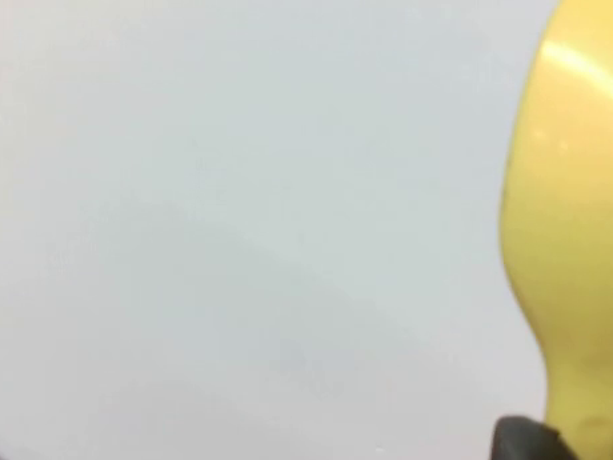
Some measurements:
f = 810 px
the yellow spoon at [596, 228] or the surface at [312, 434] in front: The yellow spoon at [596, 228]
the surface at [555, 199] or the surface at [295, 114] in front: The surface at [555, 199]
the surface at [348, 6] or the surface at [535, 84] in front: The surface at [535, 84]
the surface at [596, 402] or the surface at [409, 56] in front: The surface at [596, 402]
